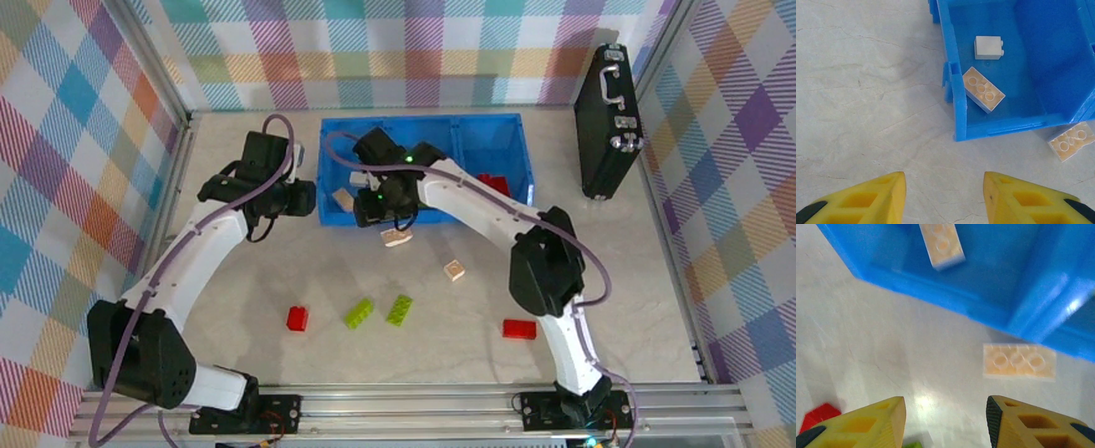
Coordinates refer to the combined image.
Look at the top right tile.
Determine the lateral and vertical displacement of the end effector required to align it with the whitish brick at (988, 48) in the gripper frame. Answer in a sentence.

The planar move that aligns the end effector with the whitish brick at (988, 48) is 0.070 metres right and 0.039 metres up.

How far forward along the approach axis does the loose tan brick at (1072, 140) sit relative to the gripper's fingertips? Answer in a sentence.

Along the gripper's pointing direction, the loose tan brick at (1072, 140) lies ahead of the fingertips by 0.143 metres.

The loose tan brick at (1072, 140) is on the left or the right of the end effector? Answer in a sentence.

Relative to the gripper, the loose tan brick at (1072, 140) is on the right.

How far forward, along the gripper's axis, is the whitish brick at (988, 48) from the tips of the jaws? Answer in a sentence.

The axial distance from the jaws to the whitish brick at (988, 48) is 0.225 metres.

